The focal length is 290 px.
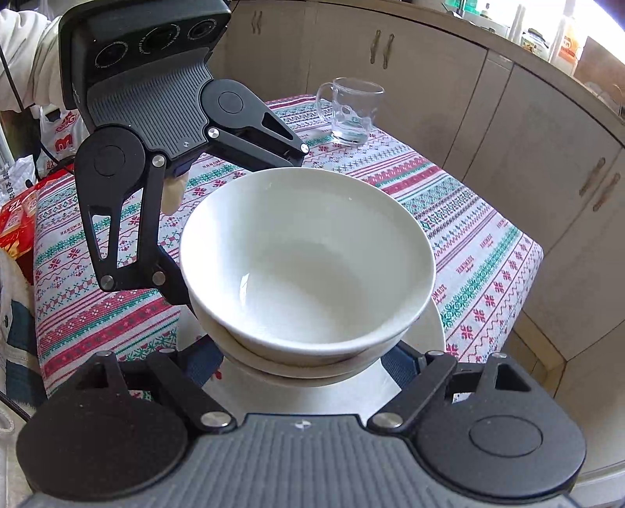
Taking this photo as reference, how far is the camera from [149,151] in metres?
0.134

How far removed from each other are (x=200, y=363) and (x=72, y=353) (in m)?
0.184

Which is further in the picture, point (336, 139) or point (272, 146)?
point (336, 139)

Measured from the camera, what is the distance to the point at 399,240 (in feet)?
0.439

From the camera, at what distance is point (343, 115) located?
15.73 inches

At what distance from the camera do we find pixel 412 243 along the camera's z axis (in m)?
0.127

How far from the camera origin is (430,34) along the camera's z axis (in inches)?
24.76

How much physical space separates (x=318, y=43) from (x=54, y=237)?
4.057 ft

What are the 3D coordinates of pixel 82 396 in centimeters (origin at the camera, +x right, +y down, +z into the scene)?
(-5.5, 3.2, 5.2)

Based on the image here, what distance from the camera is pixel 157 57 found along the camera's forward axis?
0.378ft

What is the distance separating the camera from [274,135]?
18.1 centimetres

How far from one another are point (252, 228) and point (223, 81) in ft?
0.355

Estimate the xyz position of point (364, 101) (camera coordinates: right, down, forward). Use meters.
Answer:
(0.090, -0.241, 0.367)

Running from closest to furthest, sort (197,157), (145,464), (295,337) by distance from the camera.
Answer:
(145,464) < (295,337) < (197,157)

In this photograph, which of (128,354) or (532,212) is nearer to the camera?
(128,354)

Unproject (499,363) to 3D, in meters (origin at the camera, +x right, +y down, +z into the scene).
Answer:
(0.065, 0.031, 0.076)

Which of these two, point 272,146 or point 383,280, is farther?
point 272,146

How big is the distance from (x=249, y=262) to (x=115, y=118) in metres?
0.113

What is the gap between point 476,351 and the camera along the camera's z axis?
0.229m

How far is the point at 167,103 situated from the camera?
13.8cm

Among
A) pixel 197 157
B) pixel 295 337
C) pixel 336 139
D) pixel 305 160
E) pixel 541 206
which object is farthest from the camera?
pixel 541 206

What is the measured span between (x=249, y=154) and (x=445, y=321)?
221 millimetres

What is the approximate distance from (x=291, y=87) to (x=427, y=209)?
1.258 meters
